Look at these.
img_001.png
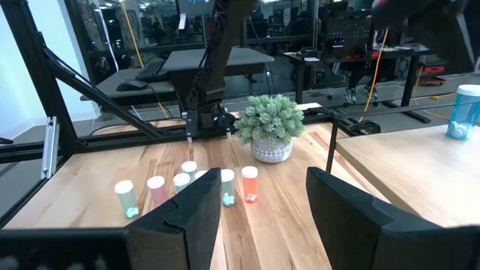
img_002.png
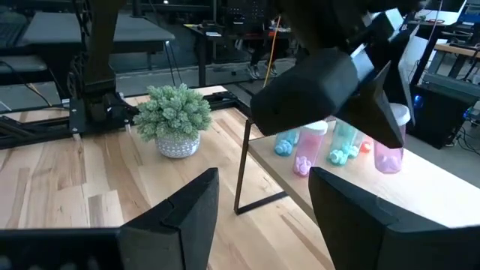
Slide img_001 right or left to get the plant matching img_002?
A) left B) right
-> A
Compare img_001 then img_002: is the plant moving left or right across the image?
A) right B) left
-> B
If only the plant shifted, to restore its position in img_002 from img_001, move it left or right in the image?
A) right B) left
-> B
